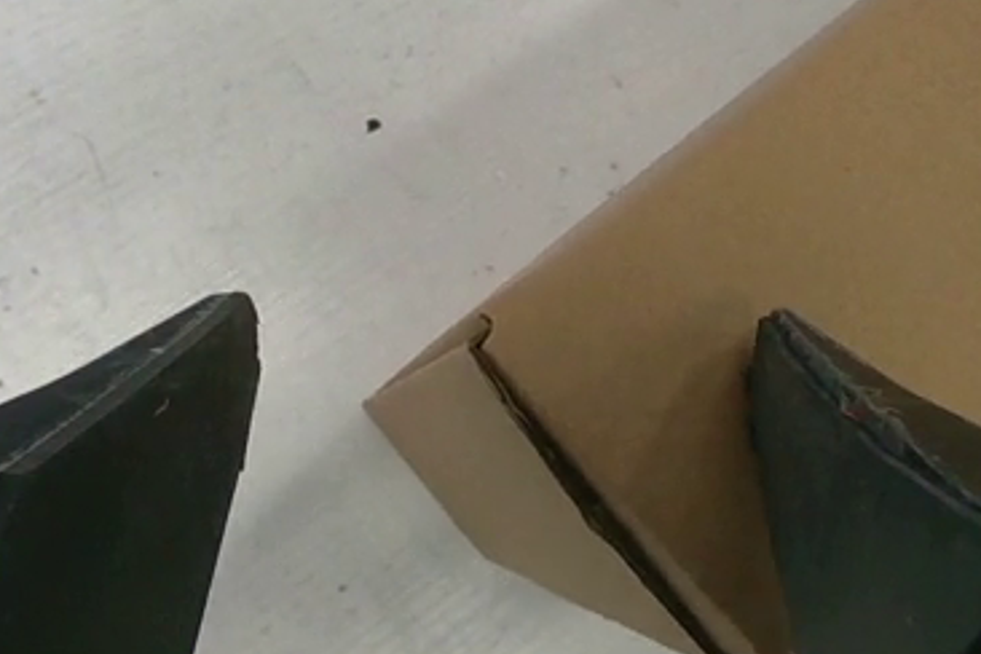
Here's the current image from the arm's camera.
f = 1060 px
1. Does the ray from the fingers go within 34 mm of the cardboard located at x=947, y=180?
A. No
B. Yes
A
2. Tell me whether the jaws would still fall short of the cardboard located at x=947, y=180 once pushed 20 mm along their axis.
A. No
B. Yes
B
